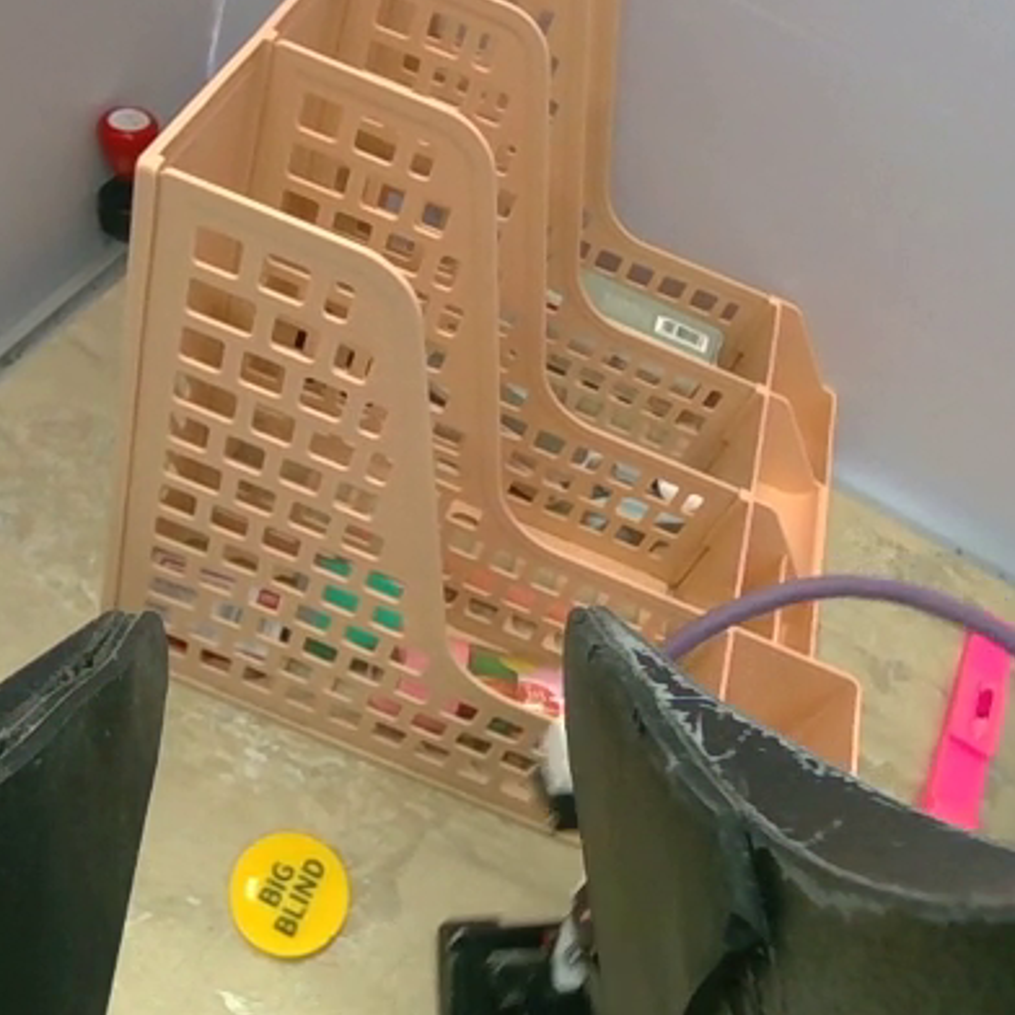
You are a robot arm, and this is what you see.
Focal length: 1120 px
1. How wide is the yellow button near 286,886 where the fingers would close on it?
48 mm
